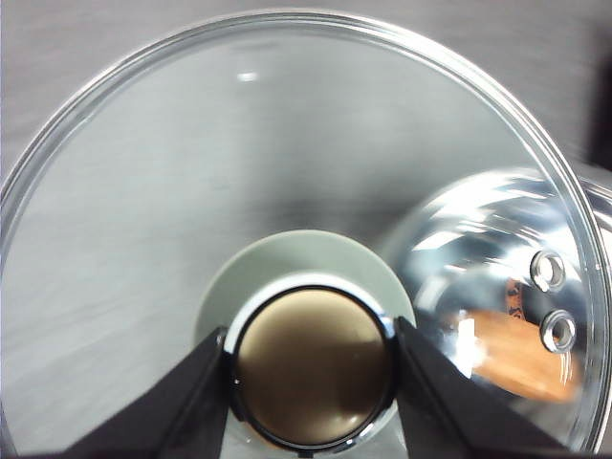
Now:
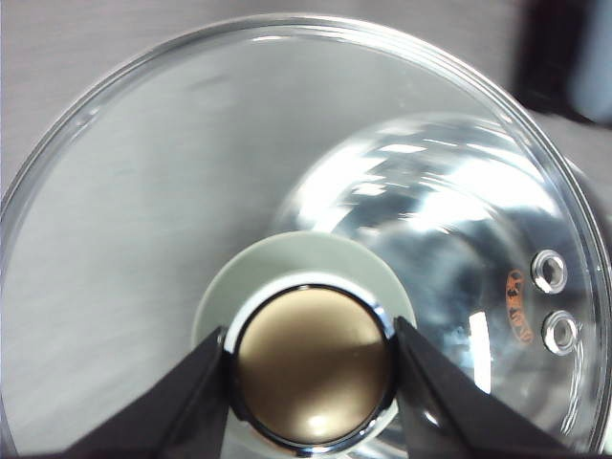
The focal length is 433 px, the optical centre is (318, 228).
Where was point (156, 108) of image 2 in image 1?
[274, 132]
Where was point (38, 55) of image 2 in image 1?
[176, 71]
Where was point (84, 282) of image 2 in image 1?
[190, 281]
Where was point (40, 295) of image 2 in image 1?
[148, 287]
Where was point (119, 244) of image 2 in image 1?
[225, 251]
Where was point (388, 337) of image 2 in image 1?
on the gripper
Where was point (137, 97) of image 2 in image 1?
[258, 119]
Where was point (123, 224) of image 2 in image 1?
[232, 233]
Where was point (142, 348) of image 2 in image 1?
hidden
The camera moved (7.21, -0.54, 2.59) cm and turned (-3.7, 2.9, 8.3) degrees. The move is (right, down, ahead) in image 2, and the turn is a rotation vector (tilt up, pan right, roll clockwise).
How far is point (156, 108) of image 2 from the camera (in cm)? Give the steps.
Same point in image 1: (274, 132)
Lens distortion: small
Without the rotation = (274, 132) rotated by (3.7, -2.9, -8.3) degrees = (235, 111)
Disparity in x = 235 - 156 = 79 px
Pixels from centre = 235 - 318 = -83 px
Depth = (focal length × move right - pixels from centre × move ahead) / disparity = (433 × 7.21 - (-83) × 2.59) / 79 = (3121.93 - (-214.97)) / 79 = 3336.9 / 79 = 42.2 cm
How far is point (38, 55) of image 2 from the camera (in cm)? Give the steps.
Same point in image 1: (176, 71)
Lens distortion: small
Without the rotation = (176, 71) rotated by (3.7, -2.9, -8.3) degrees = (123, 60)
Disparity in x = 123 - 38 = 85 px
Pixels from centre = 123 - 318 = -195 px
Depth = (focal length × move right - pixels from centre × move ahead) / disparity = (433 × 7.21 - (-195) × 2.59) / 85 = (3121.93 - (-505.05)) / 85 = 3626.98 / 85 = 42.7 cm
